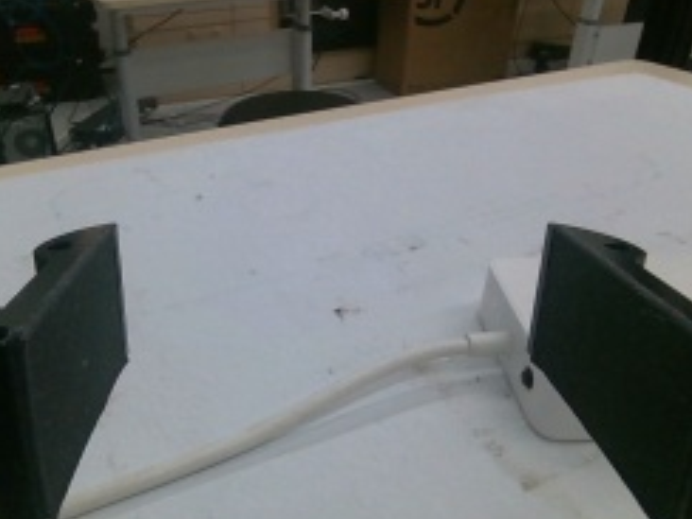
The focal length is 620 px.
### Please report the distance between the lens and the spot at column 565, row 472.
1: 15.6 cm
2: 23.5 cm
2

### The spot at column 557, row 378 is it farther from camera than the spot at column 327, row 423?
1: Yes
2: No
2

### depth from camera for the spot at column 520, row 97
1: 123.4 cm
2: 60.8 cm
2

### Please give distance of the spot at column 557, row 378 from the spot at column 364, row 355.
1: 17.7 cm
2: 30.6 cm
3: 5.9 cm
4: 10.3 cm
1

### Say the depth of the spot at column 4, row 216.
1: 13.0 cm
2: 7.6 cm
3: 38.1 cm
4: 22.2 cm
3

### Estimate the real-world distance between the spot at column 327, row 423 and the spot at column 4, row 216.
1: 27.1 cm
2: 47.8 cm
1

